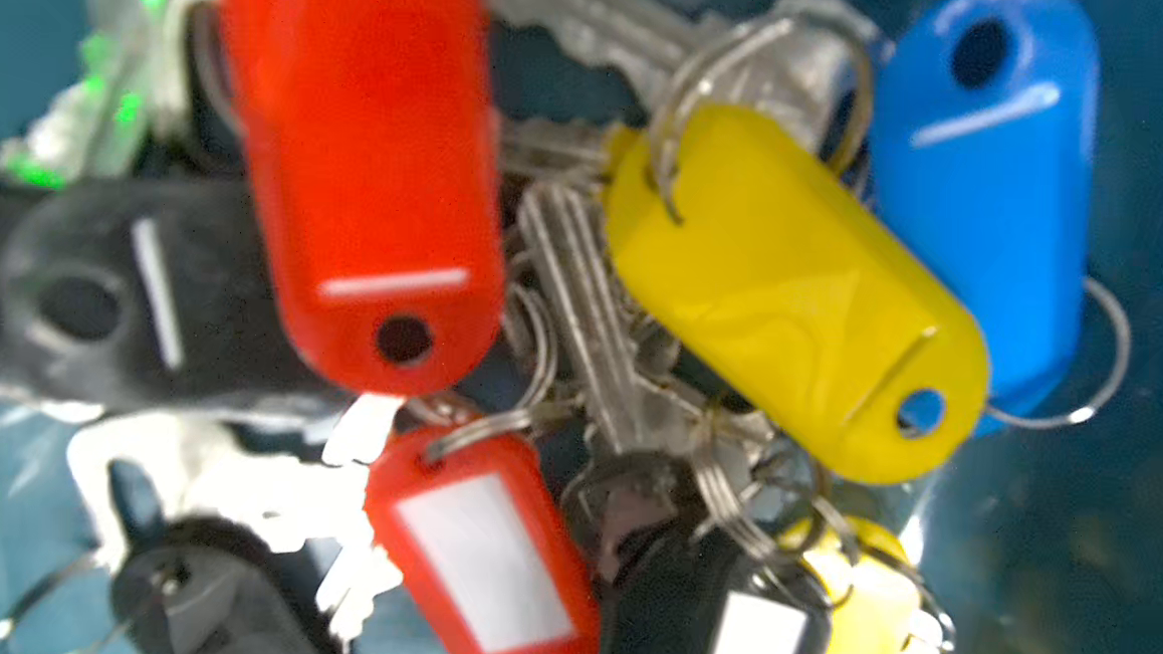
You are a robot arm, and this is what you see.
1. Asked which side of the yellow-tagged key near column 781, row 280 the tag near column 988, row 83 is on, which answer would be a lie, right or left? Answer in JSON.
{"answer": "left"}
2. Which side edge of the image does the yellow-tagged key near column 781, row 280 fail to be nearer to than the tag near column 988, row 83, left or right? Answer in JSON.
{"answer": "right"}
